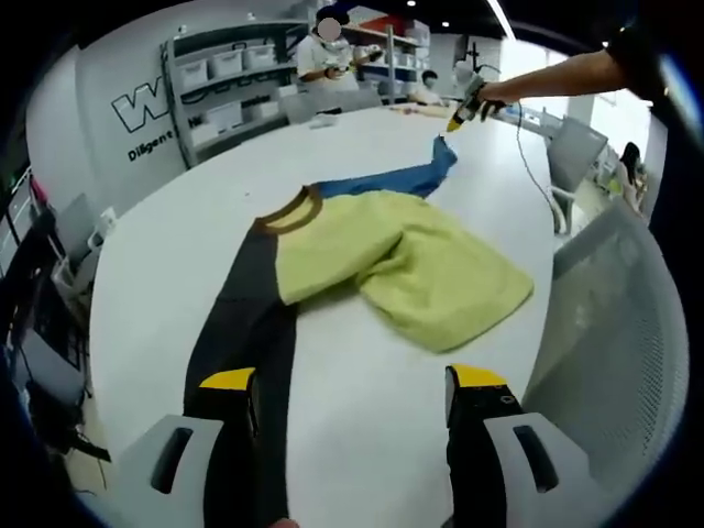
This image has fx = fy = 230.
**Question:** So how far away from us is point (222, 91) in this picture?
**Answer:** 172.2 centimeters

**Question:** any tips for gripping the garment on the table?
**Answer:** Pinch the fabric gently at an edge and lift slowly so it doesn't bunch up.

**Question:** Which is the far one, point (374, 231) or point (358, 91)?
**Answer:** point (358, 91)

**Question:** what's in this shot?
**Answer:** A long-sleeved color-block shirt lies on a big white table in a workspace, with gripper jaws in the foreground, an arm holding a yellow-tipped tool at the far end, and shelves and people behind.

**Question:** Do you think point (422, 118) or point (487, 92) is closer to the camera?
**Answer:** point (487, 92)

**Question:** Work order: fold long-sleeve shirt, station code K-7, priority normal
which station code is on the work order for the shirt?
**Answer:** The station code is K-7.

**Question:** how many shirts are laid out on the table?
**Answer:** Just one

**Question:** Can you tell how far the charcoal sleeve seen at (248, 330) is from the camera?
**Answer:** 22.6 centimeters

